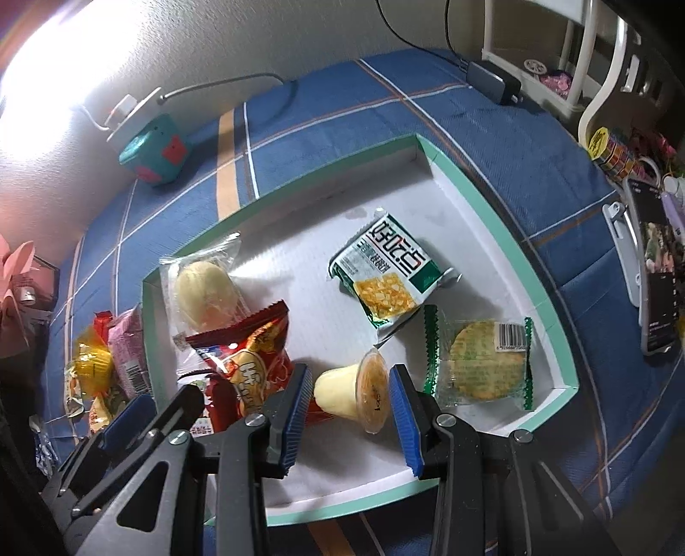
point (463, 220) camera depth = 18cm.
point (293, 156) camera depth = 24cm.
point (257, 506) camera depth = 4cm.
